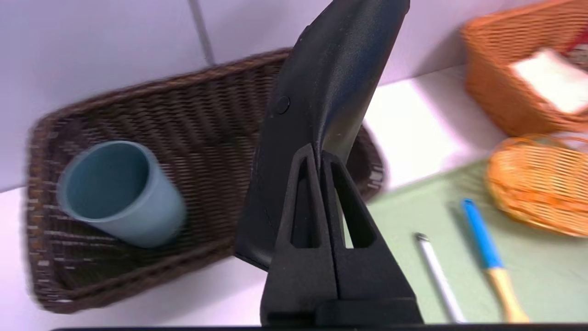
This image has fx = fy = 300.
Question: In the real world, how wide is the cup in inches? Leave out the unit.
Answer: 3.0

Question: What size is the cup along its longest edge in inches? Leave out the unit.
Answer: 4.7

